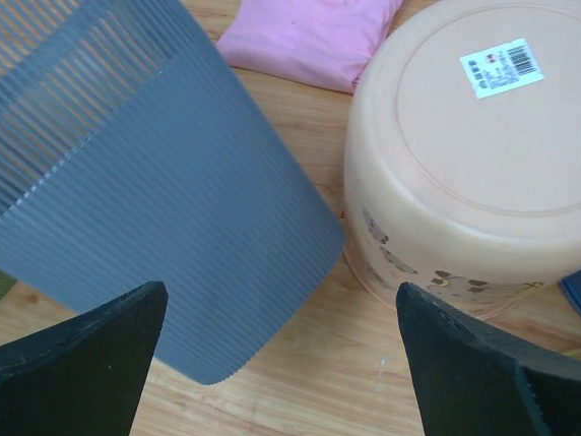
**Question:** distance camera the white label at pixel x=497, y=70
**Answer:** 25 centimetres

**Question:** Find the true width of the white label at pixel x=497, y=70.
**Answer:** 4 centimetres

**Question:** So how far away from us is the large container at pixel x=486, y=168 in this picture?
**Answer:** 23 centimetres

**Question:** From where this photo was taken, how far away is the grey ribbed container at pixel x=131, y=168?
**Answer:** 25 centimetres

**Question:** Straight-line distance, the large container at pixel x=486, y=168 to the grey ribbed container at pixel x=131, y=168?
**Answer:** 22 centimetres

